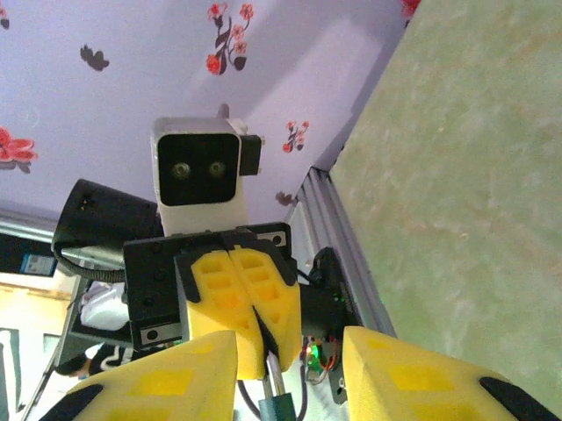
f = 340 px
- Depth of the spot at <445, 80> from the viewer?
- 357 mm
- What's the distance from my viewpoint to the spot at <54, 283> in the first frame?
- 2982 mm
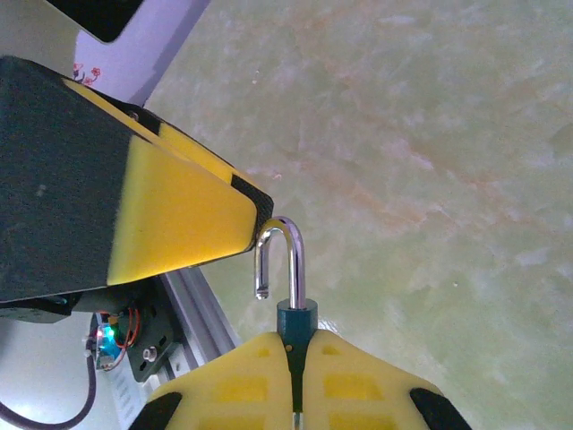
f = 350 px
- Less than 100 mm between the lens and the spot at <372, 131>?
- No
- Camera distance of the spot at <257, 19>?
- 384 mm
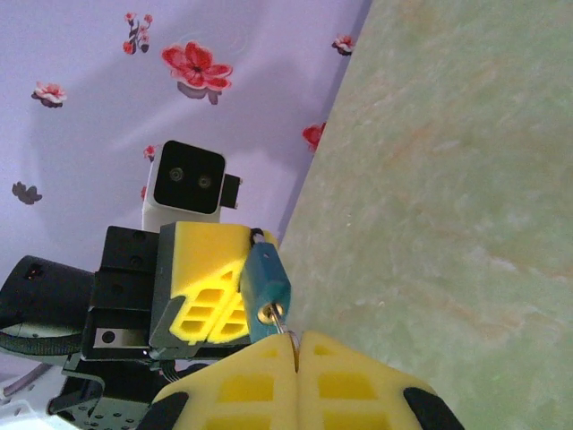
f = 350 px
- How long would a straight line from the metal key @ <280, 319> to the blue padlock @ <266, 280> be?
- 14 mm
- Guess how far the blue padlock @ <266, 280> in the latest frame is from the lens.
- 109 mm
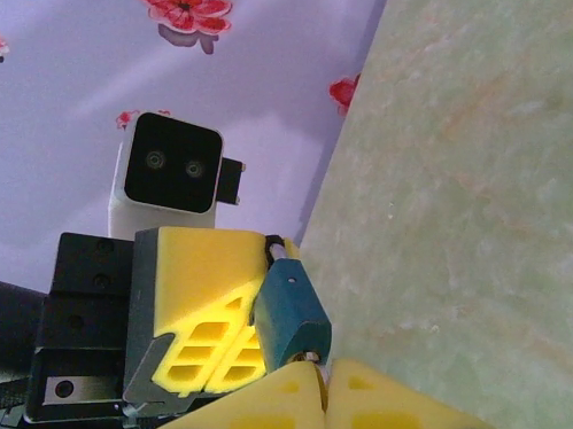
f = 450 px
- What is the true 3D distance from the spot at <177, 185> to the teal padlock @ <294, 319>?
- 124 mm
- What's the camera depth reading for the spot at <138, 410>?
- 160 mm
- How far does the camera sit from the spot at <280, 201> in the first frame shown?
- 717 mm
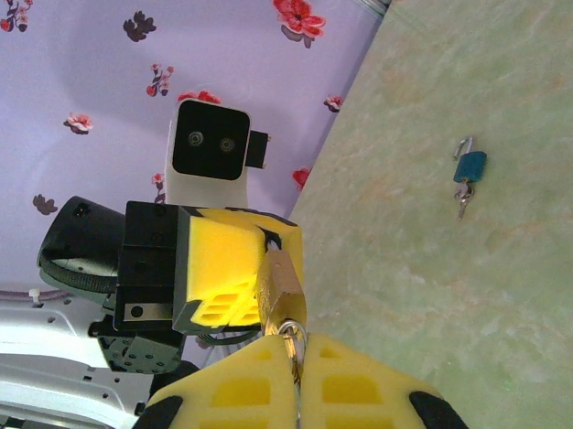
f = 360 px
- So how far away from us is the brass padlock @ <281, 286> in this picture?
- 108 mm
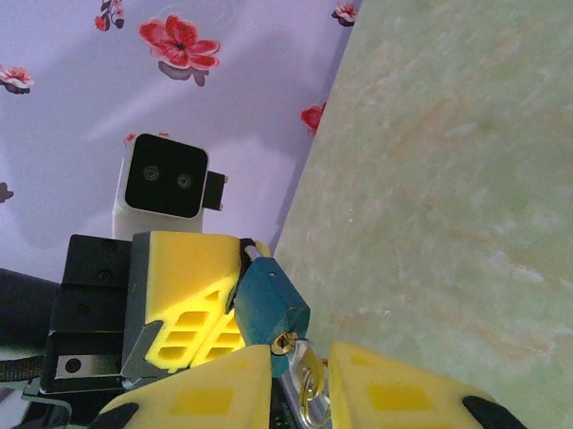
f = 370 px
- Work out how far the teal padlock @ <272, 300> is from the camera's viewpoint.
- 106 mm
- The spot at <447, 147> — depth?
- 284 mm
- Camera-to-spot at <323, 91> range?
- 634 mm
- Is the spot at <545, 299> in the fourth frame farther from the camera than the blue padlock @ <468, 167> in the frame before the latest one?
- No
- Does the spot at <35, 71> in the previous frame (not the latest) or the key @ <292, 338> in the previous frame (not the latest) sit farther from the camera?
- The spot at <35, 71> in the previous frame (not the latest)
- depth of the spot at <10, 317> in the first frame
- 3043 mm
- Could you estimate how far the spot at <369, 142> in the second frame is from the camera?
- 254 mm
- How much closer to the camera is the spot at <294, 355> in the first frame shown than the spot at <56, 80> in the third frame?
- 396 mm
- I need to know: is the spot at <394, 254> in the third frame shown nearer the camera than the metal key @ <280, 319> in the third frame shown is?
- No
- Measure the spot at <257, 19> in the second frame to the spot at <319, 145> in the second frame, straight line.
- 199 mm
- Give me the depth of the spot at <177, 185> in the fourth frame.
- 206 mm
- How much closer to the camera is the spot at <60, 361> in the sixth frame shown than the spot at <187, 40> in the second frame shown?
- 315 mm
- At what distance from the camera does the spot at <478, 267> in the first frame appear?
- 262 mm
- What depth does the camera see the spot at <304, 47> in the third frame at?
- 633 mm
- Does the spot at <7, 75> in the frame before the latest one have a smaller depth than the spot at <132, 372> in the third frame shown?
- No
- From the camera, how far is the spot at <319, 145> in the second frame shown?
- 282 mm
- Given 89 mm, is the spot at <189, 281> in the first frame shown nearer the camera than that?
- No
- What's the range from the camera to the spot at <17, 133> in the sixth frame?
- 531 mm
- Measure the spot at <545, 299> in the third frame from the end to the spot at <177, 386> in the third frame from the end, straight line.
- 184 mm
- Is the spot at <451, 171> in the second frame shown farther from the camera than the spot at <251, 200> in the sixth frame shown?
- No
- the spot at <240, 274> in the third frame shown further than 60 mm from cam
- Yes
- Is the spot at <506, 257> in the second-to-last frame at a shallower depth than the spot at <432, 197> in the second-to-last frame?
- Yes
